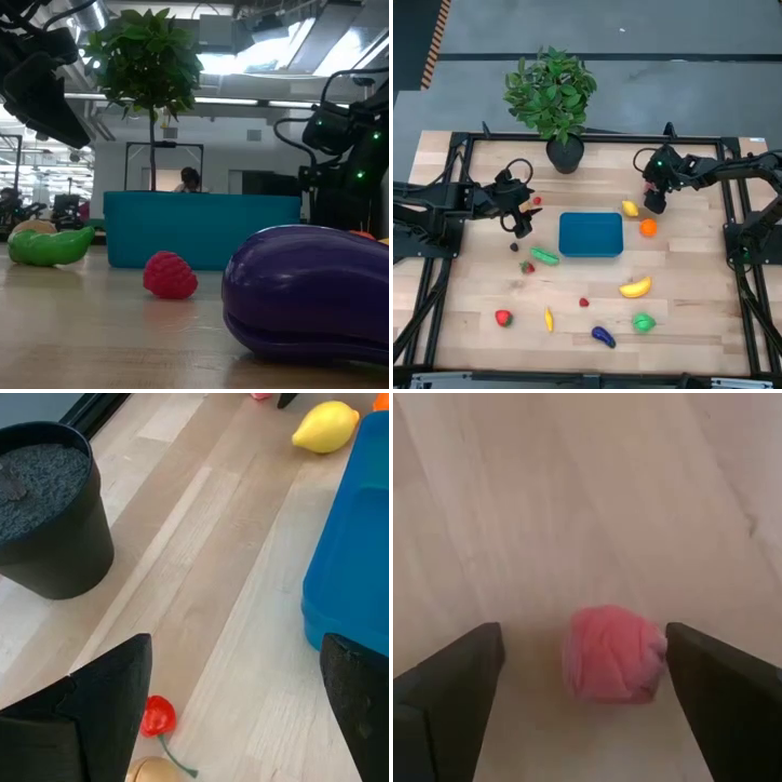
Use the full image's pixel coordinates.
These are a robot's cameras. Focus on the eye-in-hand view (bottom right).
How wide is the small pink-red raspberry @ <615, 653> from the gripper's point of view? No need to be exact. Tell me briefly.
Probably around 3 cm.
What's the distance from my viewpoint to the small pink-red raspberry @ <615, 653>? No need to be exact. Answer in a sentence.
I'd estimate 10 cm.
